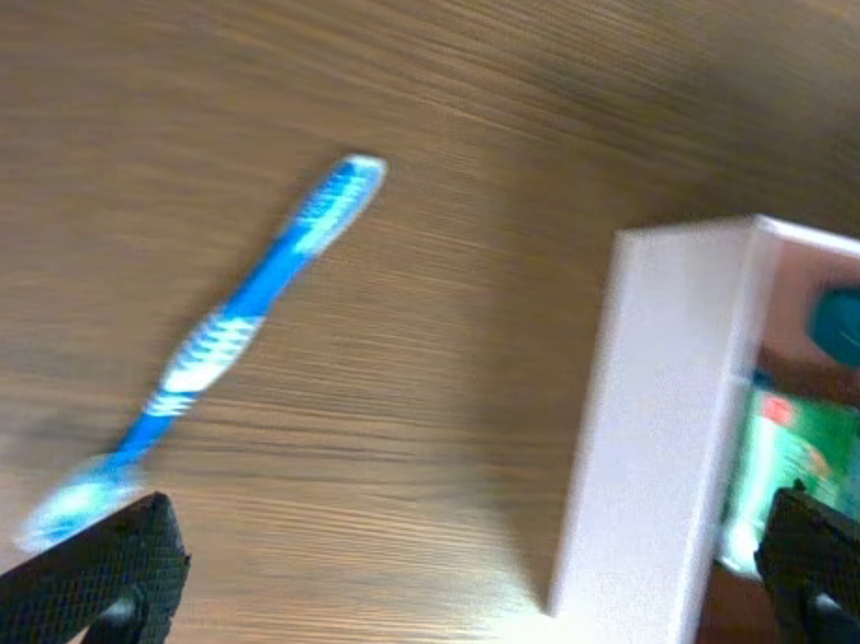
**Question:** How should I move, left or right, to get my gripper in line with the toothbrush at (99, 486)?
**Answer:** My answer: left.

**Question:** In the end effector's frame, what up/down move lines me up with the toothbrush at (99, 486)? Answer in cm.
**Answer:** Shift 9.2 cm down.

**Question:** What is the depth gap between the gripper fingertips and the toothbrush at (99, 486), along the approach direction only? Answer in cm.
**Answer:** Approx. 10.9 cm.

